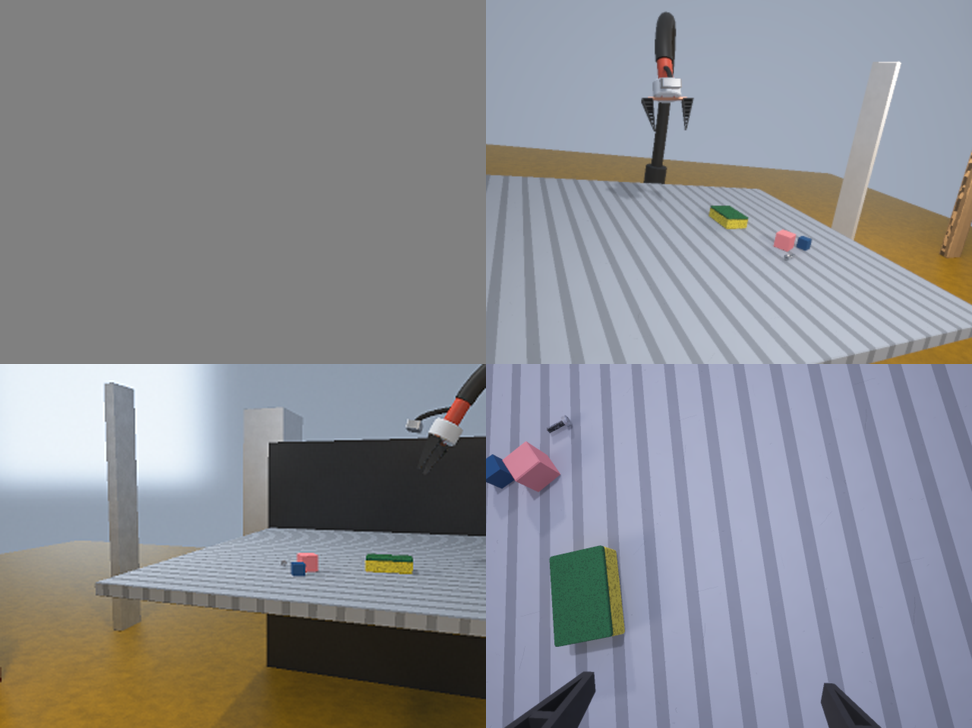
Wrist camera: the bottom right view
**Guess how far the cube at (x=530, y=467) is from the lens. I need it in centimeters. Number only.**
37.6

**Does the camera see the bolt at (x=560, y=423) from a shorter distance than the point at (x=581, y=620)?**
nope

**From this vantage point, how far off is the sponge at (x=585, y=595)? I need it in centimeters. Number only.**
33.9

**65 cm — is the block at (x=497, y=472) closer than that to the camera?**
yep

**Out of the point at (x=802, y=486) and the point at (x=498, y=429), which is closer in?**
point at (x=802, y=486)

